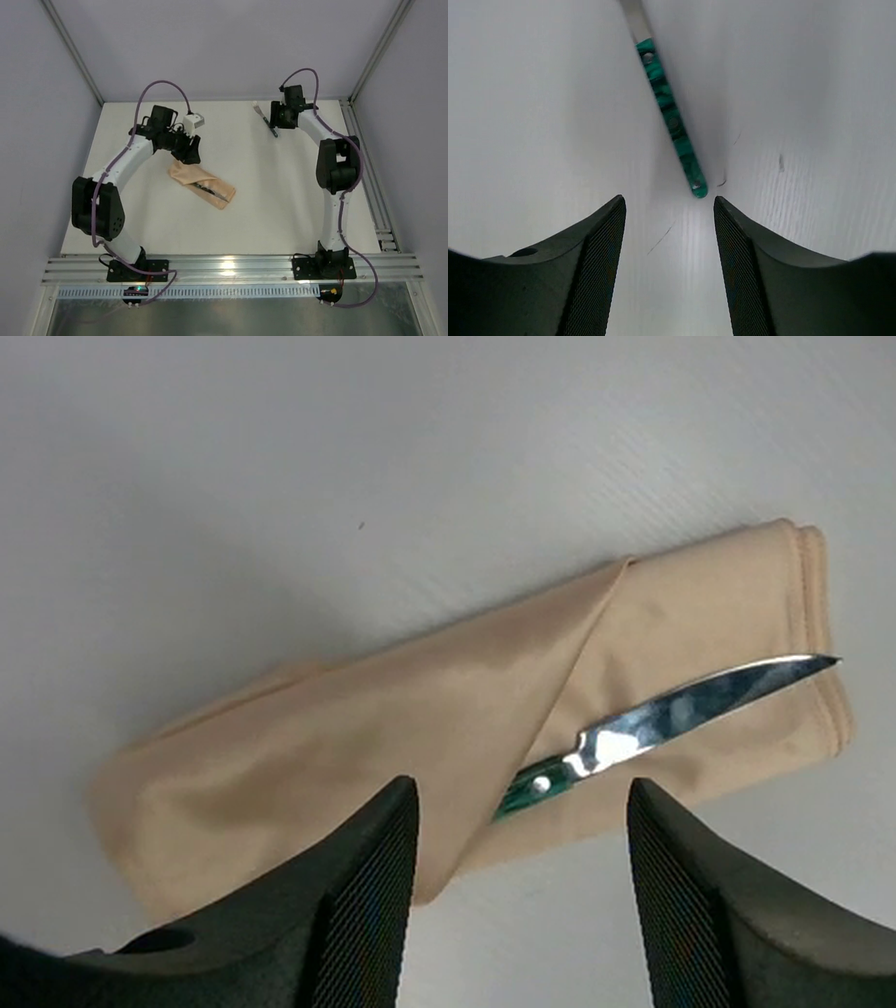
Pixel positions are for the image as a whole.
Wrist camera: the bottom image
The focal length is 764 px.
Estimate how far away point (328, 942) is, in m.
0.08
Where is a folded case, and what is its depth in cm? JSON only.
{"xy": [303, 759], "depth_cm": 23.7}
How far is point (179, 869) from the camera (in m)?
0.23
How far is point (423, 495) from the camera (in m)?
0.27
